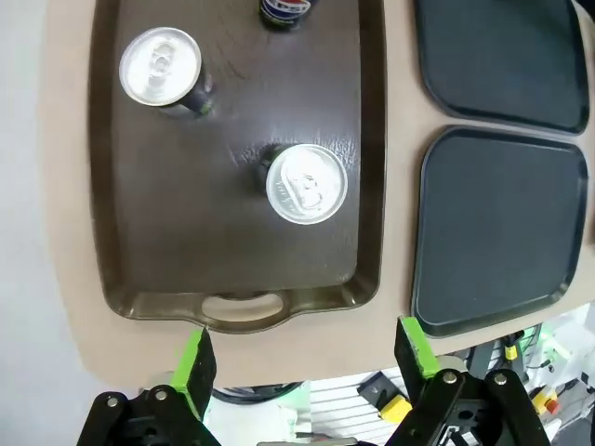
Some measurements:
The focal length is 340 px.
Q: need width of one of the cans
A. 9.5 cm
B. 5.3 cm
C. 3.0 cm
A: B.
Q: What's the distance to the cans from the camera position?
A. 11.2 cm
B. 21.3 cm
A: B.
